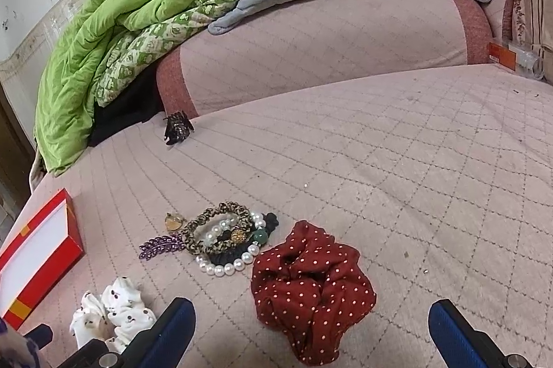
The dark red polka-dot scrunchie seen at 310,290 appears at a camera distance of 16.2 centimetres.
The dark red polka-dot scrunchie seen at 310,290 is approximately 7.1 centimetres in width.
